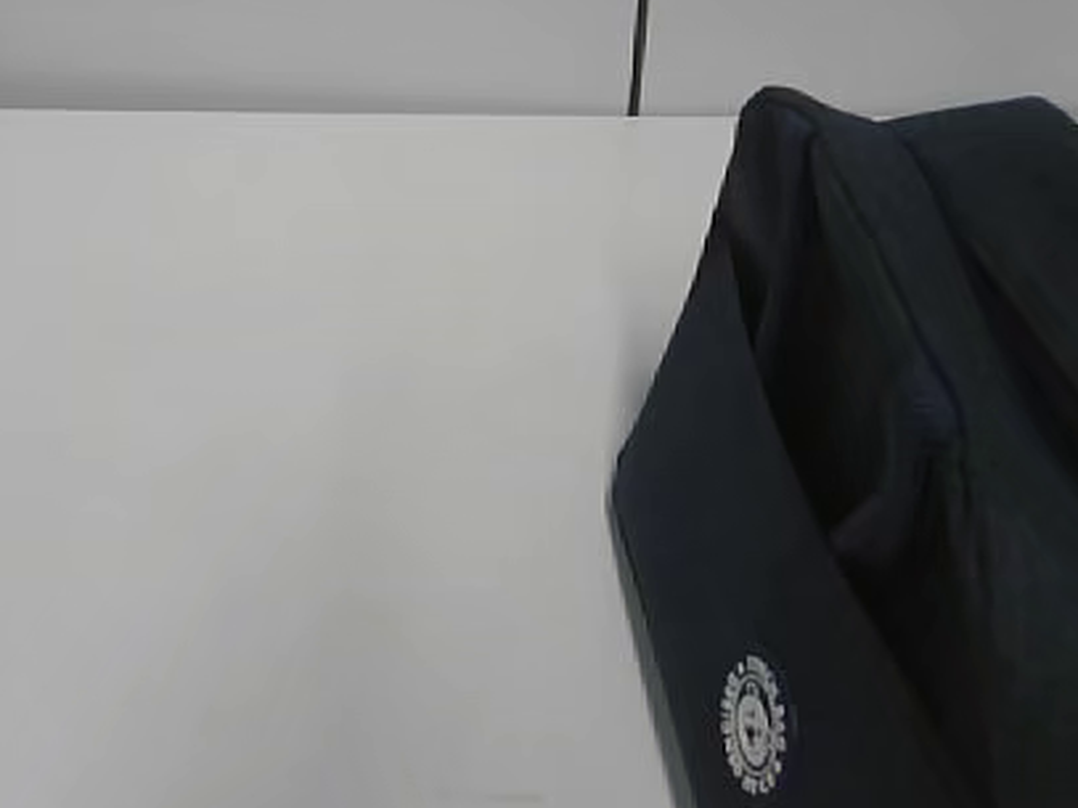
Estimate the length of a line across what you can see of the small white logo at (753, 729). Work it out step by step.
Physical size ≈ 3.6 cm
Endpoints: (753, 655), (753, 796)
Size in pixels = 796 - 655 = 141 px
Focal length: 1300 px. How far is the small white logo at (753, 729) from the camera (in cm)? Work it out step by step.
Distance = focal length · physical size / size in pixels = 1300 · 3.6 / 141 = 33.2 cm
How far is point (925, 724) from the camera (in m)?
0.279
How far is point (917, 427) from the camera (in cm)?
29.2
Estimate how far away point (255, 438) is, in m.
0.480
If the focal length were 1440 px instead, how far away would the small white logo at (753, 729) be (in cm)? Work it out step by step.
Distance = focal length · physical size / size in pixels = 1440 · 3.6 / 141 = 36.8 cm
